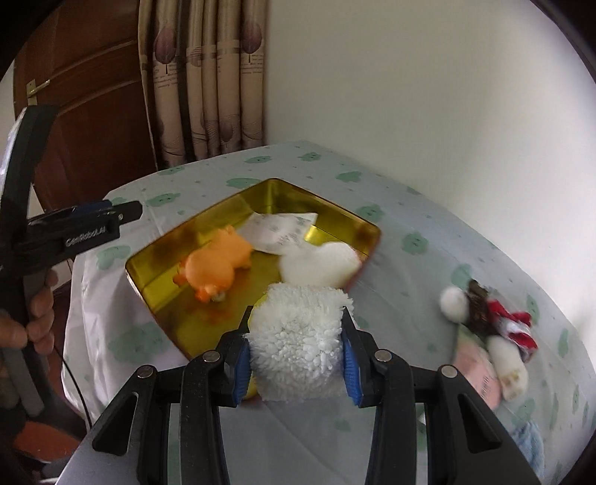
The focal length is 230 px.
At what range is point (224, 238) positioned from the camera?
225mm

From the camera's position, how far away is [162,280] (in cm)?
22.7

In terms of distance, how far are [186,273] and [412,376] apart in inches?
7.94

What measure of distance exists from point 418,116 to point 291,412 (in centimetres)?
52.3

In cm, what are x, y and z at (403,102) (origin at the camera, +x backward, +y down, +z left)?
(-36.8, -31.7, -22.5)

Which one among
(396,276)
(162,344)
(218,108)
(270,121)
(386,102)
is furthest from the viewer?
(270,121)

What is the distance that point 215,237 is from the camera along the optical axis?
0.229 metres

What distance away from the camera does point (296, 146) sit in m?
0.579

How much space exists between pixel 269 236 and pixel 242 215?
7.1cm

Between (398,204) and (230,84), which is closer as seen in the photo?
(398,204)

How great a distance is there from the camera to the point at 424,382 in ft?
0.207

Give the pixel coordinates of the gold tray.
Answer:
(206, 236)

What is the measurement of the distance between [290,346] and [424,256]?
0.290 metres

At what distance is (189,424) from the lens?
0.044 metres

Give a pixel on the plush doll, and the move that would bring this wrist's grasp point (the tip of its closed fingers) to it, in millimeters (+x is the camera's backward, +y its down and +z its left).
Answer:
[488, 321], offset (-53, 39, -213)

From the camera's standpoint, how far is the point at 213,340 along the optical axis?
196 mm

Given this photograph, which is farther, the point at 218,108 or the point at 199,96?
the point at 218,108

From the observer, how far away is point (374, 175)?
1.581 ft

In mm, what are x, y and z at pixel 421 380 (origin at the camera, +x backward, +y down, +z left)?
(-64, 45, -45)
